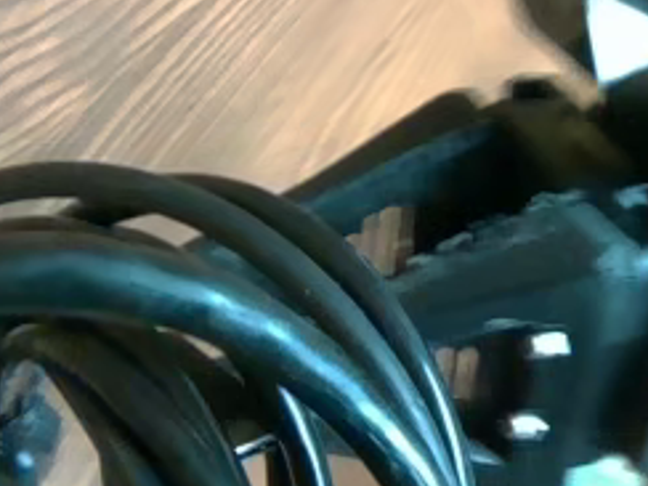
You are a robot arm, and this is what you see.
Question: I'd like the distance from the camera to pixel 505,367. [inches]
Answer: 7 in

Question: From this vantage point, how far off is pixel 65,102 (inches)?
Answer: 13 in

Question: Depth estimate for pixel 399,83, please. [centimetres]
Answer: 55 cm

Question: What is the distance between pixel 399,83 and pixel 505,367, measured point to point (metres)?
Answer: 0.41 m

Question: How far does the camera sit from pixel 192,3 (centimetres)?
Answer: 40 cm

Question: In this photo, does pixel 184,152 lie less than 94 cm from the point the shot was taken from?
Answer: yes

